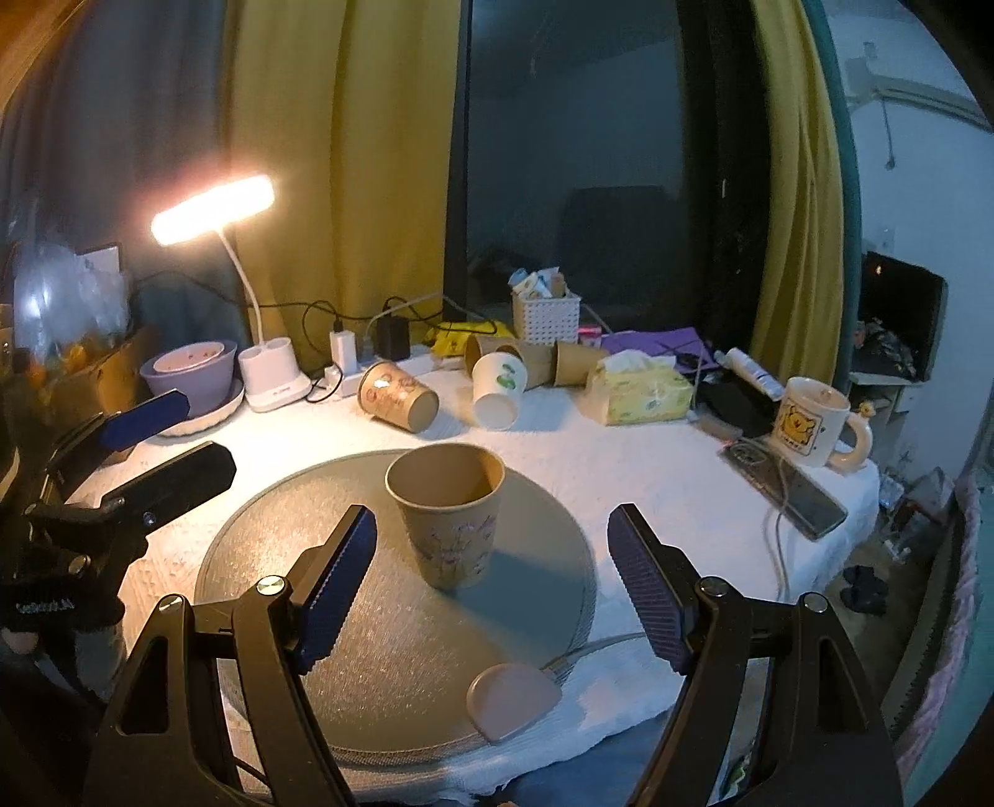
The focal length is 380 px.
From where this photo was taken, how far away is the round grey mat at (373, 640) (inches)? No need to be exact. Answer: 8 in
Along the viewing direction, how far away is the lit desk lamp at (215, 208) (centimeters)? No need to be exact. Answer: 30 cm
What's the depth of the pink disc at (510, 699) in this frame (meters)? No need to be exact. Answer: 0.16 m
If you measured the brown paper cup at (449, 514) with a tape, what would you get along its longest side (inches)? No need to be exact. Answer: 4 in
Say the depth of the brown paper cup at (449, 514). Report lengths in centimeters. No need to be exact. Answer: 20 cm
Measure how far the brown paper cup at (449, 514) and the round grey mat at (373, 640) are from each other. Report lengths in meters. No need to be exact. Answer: 0.10 m
